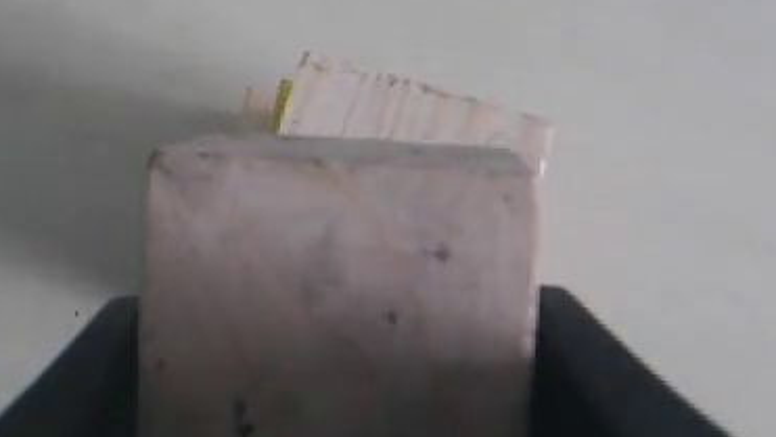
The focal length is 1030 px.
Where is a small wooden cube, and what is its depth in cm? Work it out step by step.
Position in the image: (337, 306)
Opposite edges: (141, 346), (530, 368)
Size in the image = sqrt((530 - 141)^2 + (368 - 346)^2) = 390 px
True size: about 3.8 cm
Distance = focal length * true size / size in the image = 1030 * 3.8 / 390 = 10.0 cm
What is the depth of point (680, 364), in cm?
37.0
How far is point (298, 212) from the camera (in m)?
0.099
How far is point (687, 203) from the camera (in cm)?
38.0
